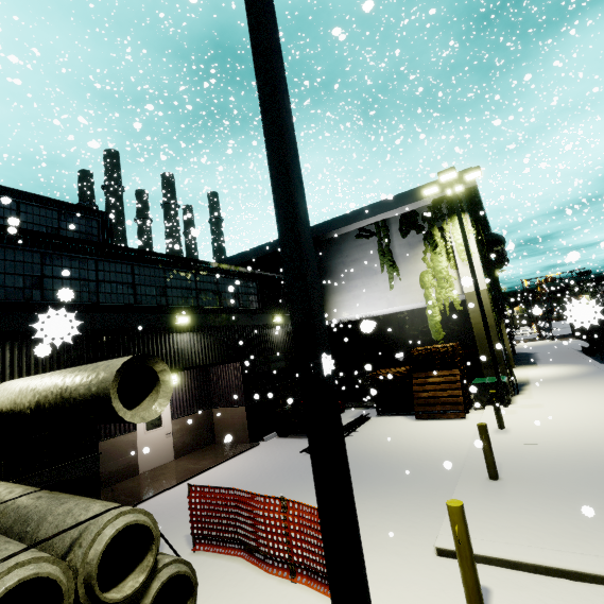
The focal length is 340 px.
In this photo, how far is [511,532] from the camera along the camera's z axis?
5703 mm

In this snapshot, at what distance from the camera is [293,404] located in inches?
590

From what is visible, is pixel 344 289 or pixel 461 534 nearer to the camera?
pixel 461 534

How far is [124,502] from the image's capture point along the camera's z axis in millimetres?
9875

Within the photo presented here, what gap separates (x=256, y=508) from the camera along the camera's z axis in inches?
236

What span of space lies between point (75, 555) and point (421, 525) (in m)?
5.64

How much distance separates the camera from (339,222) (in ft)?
63.8

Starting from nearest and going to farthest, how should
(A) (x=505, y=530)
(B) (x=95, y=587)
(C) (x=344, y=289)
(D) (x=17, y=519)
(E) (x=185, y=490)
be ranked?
(B) (x=95, y=587)
(D) (x=17, y=519)
(A) (x=505, y=530)
(E) (x=185, y=490)
(C) (x=344, y=289)

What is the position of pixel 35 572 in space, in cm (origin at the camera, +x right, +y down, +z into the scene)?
(-275, 279, 360)

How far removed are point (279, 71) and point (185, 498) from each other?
1066 centimetres

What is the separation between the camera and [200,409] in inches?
595

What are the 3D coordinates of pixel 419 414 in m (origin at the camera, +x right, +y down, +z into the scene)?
(4.89, 4.62, 14.25)

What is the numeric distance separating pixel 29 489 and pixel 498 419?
481 inches

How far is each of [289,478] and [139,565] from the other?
5.86 m

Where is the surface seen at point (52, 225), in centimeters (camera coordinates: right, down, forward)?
(-928, -287, 1252)

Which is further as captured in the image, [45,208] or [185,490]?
[45,208]

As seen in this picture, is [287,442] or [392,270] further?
[392,270]

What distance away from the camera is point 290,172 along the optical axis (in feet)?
7.72

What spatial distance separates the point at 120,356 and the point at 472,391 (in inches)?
393

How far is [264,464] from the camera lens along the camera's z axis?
11.6 meters

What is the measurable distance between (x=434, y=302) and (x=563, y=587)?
13.8 m

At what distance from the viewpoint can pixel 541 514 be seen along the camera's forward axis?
19.9 feet

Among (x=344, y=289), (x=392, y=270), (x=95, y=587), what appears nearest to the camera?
(x=95, y=587)
